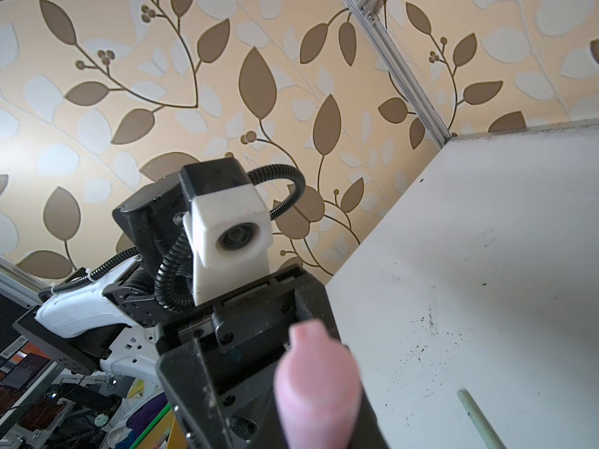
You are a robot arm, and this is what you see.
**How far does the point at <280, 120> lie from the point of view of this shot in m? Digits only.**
0.676

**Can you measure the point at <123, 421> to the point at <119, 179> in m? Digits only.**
0.716

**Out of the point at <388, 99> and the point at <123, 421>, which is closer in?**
point at <388, 99>

